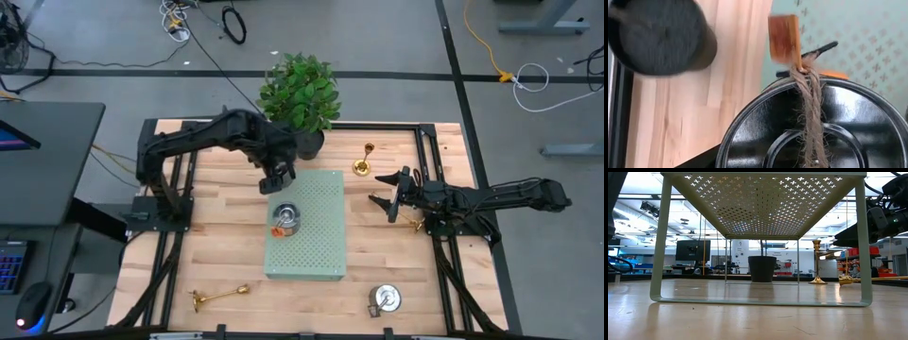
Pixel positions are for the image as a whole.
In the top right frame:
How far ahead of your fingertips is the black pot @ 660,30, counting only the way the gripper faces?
19.1 centimetres
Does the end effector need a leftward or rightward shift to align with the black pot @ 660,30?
Left
